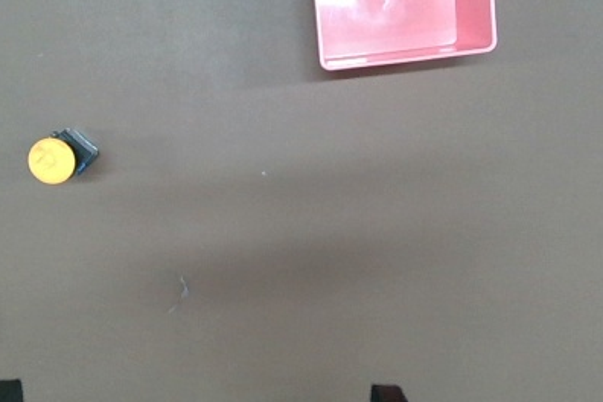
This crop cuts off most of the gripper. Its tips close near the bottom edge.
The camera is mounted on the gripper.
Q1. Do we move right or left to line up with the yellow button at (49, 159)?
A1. left

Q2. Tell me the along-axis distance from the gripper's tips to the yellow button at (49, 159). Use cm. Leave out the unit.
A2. 33.4

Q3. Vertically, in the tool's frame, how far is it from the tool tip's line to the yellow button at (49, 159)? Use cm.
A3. 4.3 up

